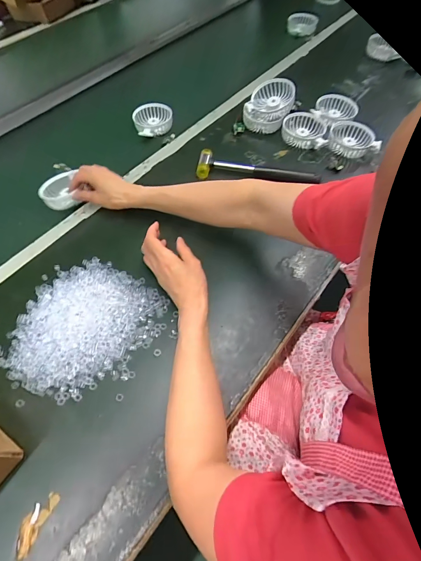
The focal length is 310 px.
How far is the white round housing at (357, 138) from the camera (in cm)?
66.9
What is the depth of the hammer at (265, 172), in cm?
61.6
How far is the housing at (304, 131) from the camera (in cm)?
67.3
